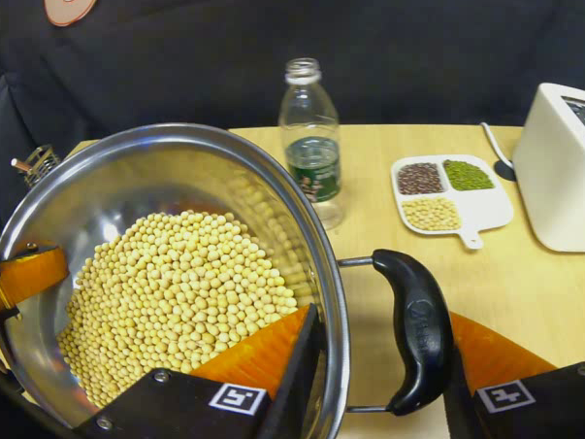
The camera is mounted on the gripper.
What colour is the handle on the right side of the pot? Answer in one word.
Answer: Black
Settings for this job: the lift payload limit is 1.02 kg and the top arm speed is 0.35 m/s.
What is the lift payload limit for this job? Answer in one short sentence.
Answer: The lift payload limit is 1.02 kg.
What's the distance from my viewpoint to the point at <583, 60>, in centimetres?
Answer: 33.0 cm
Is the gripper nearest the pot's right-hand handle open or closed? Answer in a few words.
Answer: Open, around the handle
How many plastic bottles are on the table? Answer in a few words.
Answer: One bottle
